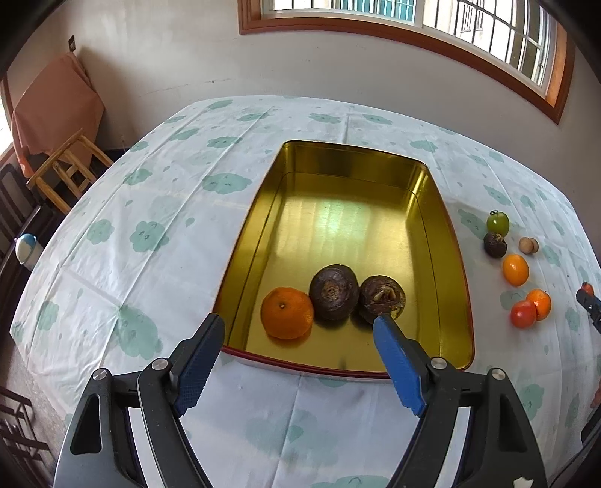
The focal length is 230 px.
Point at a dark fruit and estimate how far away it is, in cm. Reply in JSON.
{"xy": [334, 287], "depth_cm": 16.1}
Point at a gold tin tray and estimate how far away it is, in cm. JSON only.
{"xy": [370, 210], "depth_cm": 24.4}
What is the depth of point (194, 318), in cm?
17.2
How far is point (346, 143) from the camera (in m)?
0.336
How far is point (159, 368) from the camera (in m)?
0.064
